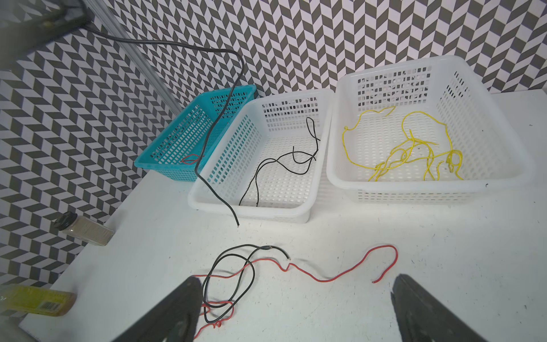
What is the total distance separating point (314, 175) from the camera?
331 millimetres

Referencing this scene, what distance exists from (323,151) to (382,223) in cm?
16.0

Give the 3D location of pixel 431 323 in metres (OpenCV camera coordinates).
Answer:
(0.050, 0.049, 0.067)

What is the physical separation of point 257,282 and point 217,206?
0.506 feet

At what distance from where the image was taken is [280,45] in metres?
0.518

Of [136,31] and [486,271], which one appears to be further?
[136,31]

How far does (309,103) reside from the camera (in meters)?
0.510

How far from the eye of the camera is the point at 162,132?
1.969 ft

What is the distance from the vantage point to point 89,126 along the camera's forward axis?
1.944ft

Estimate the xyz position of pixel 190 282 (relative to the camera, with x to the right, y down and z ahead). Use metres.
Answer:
(-0.043, 0.043, 0.082)

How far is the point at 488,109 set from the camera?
1.024ft

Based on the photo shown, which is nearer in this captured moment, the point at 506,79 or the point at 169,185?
the point at 506,79

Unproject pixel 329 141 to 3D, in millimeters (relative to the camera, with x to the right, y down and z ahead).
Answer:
(77, -60, 359)

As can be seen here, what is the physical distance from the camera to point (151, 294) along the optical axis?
16.32 inches

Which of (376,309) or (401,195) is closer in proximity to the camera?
(376,309)

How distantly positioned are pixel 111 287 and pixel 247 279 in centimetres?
37.6

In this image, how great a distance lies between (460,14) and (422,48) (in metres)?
0.073

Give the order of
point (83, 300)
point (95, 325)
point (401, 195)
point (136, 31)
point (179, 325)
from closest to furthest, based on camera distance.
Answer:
point (179, 325)
point (401, 195)
point (95, 325)
point (83, 300)
point (136, 31)

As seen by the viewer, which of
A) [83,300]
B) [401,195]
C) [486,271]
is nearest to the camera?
[486,271]

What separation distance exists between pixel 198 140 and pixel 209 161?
32.8 cm

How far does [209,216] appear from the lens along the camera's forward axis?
1.653ft

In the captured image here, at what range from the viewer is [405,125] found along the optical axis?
464mm

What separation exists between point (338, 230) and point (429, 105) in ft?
1.211
